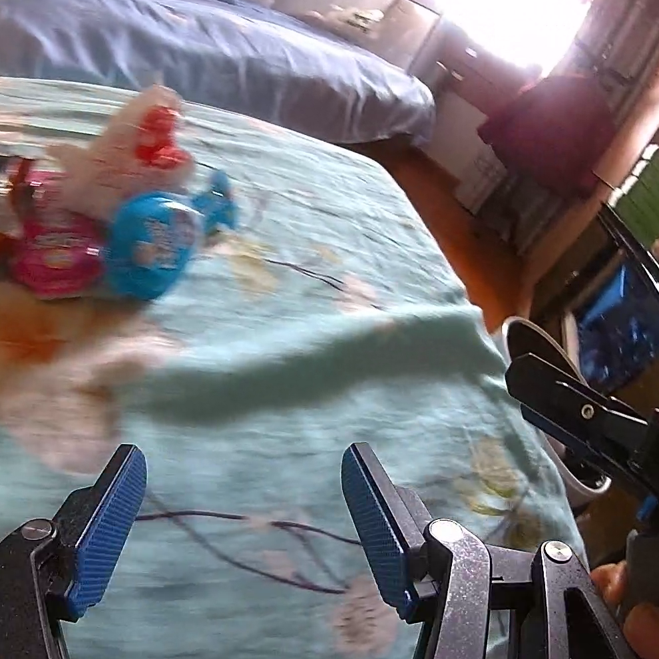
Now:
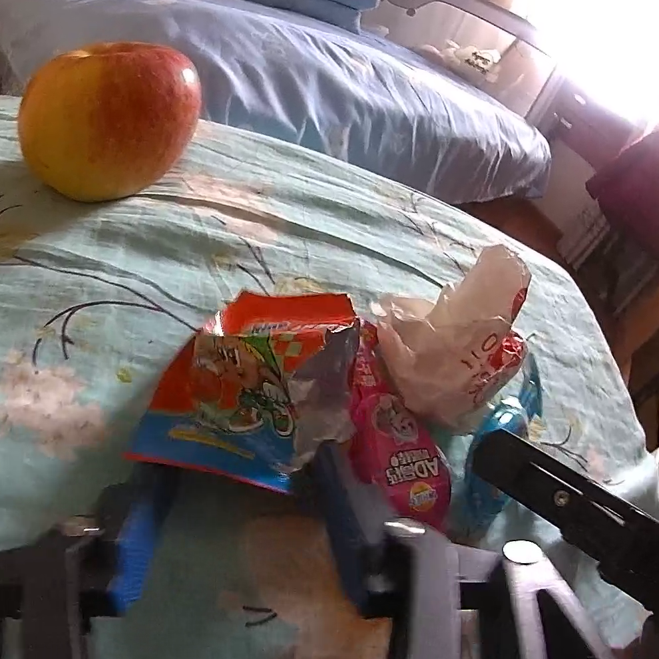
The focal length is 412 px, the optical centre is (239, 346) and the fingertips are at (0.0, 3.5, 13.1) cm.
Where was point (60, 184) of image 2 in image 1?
out of view
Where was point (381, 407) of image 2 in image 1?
[47, 210]
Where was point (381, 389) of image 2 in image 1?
[51, 199]
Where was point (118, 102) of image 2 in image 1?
out of view
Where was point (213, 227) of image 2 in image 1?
out of view
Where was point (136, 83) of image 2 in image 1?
out of view
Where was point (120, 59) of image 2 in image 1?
out of view
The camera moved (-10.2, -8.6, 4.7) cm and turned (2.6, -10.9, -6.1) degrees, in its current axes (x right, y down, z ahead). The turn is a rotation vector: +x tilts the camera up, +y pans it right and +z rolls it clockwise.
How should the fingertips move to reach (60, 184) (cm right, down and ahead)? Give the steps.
In image 1: out of view, so can't triangulate
Estimated depth ~ 17.3 cm
Right of the camera ~ -8.6 cm
Down from the camera ~ -7.8 cm
Offset = (right, down, depth) - fingertips = (-8.6, -7.8, 17.3) - (0.0, 3.5, 13.1) = (-8.6, -11.3, 4.2) cm
Between the fingers? no
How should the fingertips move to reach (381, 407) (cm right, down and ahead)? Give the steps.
In image 1: (47, 210)
Lens distortion: too large to triangulate
Estimated depth ~ 13.9 cm
Right of the camera ~ 5.0 cm
Down from the camera ~ 2.2 cm
Offset = (right, down, depth) - fingertips = (5.0, 2.2, 13.9) - (0.0, 3.5, 13.1) = (5.0, -1.3, 0.8) cm
Between the fingers? no
